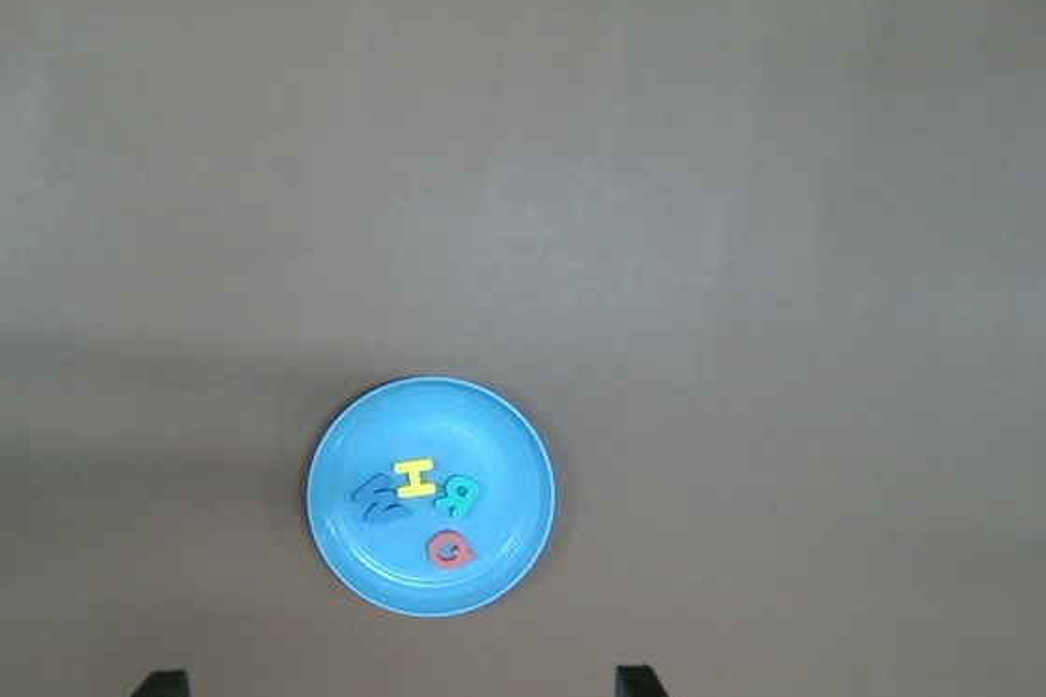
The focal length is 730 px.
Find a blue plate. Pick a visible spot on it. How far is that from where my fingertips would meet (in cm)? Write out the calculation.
Where the fingertips would meet: at (404, 677), depth ≈ 16.4 cm
Blue plate: at (430, 484), depth ≈ 58.6 cm
Forward = object depth - fingertip depth = 58.6 - 16.4 = 42.2 cm
Right of the fingertips ≈ -0.7 cm
Down from the fingertips ≈ -0.2 cm
Total distance = √(forward² + right² + down²) = √(42.2² + (-0.7)² + (-0.2)²) = 42.2 cm
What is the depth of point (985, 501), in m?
0.61
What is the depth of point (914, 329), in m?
0.59
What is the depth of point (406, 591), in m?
0.60
